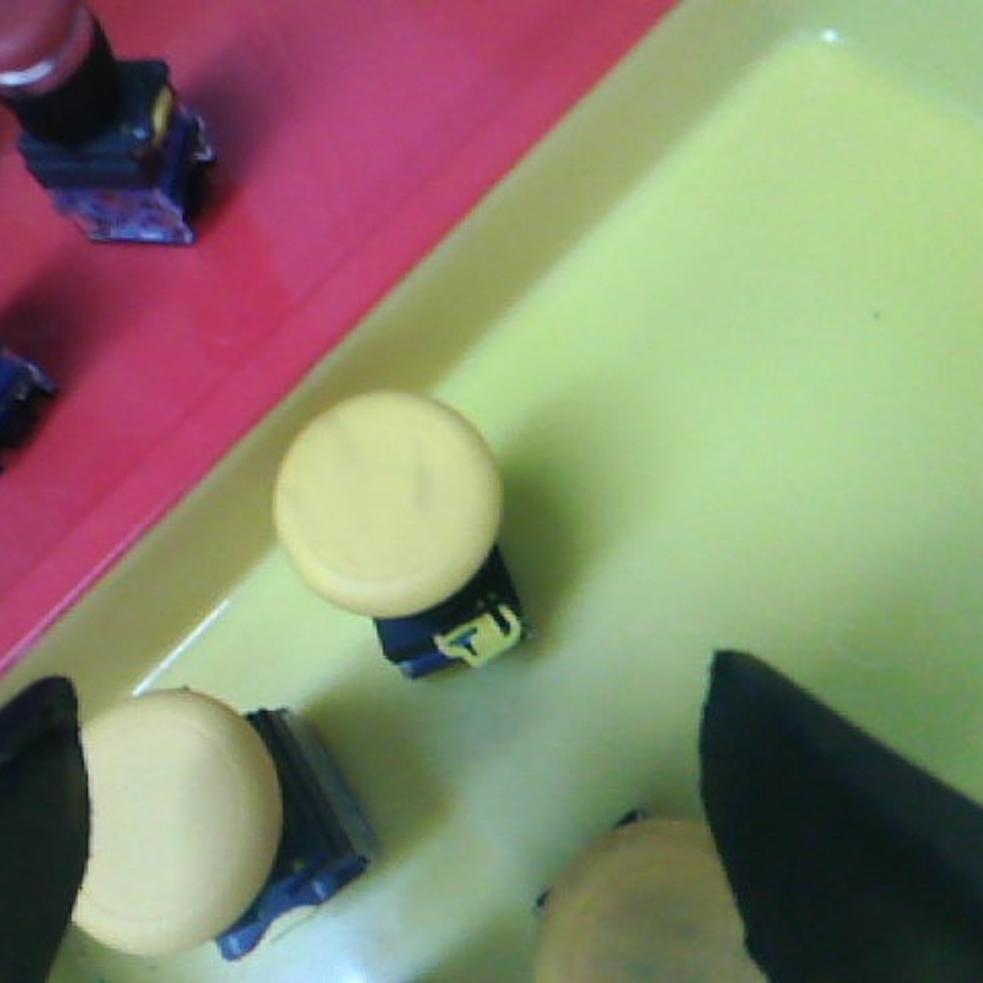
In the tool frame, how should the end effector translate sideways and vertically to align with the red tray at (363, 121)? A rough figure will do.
1 cm to the left, then 6 cm up
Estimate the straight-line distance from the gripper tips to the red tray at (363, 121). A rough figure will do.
21 cm
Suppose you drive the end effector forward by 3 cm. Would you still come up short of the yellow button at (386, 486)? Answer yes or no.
yes
